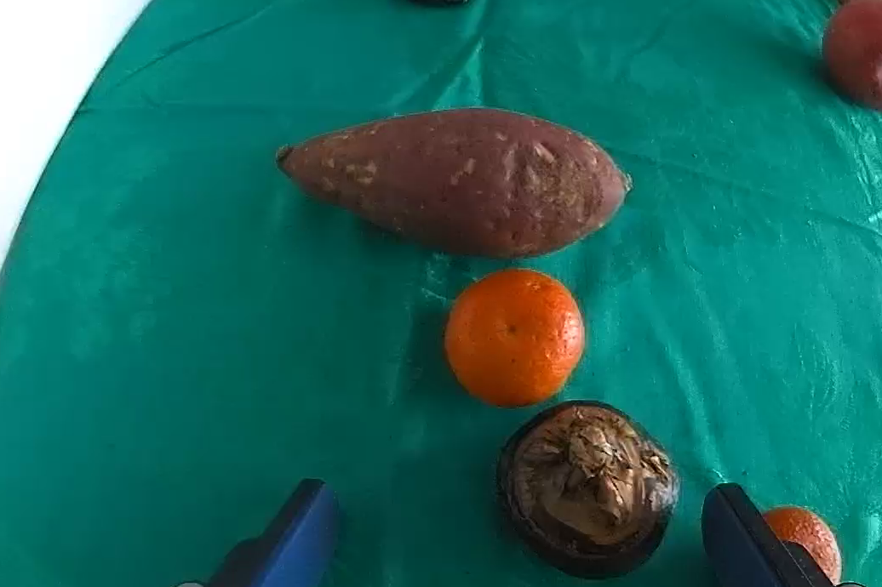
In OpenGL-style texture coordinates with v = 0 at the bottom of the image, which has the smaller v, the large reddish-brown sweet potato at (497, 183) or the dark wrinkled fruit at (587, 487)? the dark wrinkled fruit
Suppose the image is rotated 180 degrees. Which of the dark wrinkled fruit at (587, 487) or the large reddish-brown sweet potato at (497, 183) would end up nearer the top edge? the dark wrinkled fruit
